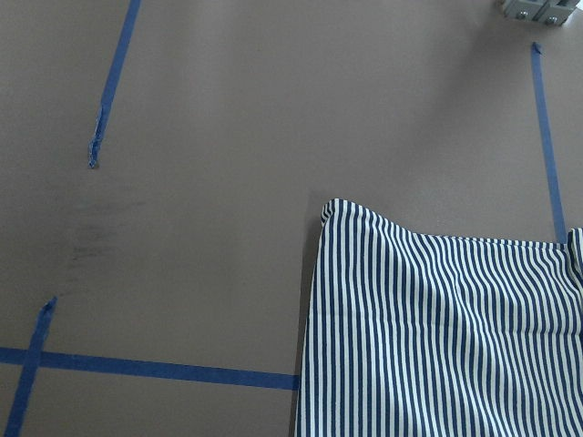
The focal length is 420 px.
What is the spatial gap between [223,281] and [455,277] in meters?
0.179

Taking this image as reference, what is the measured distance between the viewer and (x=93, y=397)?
0.279 m

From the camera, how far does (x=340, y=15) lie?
0.418 metres

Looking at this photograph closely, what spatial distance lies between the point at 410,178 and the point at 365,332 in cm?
13.8

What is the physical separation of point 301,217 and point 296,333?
9.1 centimetres

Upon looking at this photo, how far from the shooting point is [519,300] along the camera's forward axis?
12.93 inches

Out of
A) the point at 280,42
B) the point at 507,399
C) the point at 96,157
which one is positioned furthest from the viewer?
the point at 280,42

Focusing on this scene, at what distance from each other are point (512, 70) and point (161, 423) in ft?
1.438

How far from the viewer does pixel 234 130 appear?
36.0 centimetres

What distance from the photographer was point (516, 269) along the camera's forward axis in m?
0.341

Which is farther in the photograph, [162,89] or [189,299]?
[162,89]

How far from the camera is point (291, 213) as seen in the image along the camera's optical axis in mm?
340

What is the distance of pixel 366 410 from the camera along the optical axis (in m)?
0.291

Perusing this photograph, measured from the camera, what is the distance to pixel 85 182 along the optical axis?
1.079 ft

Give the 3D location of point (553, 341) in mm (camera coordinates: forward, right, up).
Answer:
(323, 200, -93)

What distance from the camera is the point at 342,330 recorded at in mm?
308

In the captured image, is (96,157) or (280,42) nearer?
(96,157)

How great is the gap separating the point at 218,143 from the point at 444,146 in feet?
0.655

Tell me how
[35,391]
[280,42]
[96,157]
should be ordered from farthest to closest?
[280,42], [96,157], [35,391]

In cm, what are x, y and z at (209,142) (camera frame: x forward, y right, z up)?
(35.3, -6.9, 6.6)

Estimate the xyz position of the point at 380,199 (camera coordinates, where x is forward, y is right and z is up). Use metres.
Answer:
(0.353, 0.074, 0.018)

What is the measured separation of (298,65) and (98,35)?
0.180 metres

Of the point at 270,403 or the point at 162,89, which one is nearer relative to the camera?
the point at 270,403
